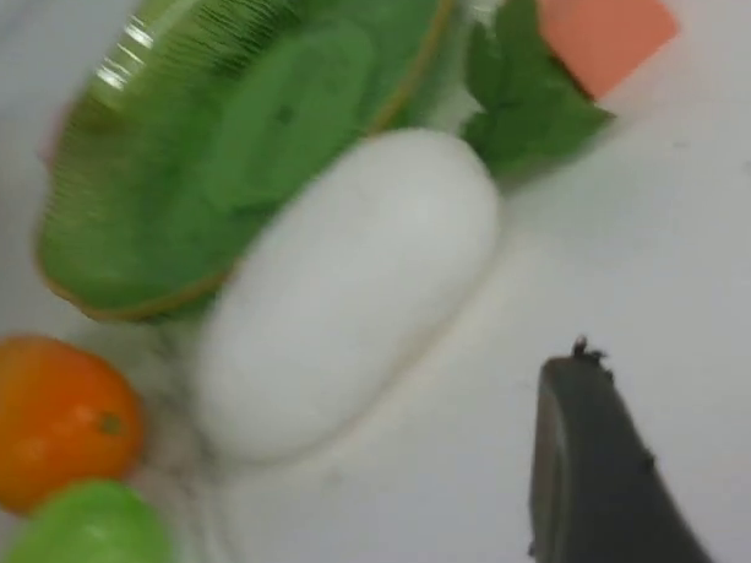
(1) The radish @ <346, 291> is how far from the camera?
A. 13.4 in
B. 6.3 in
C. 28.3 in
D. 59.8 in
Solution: A. 13.4 in
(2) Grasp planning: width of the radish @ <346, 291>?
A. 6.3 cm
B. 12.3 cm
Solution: A. 6.3 cm
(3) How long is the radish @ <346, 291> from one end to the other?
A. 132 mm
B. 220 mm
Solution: A. 132 mm
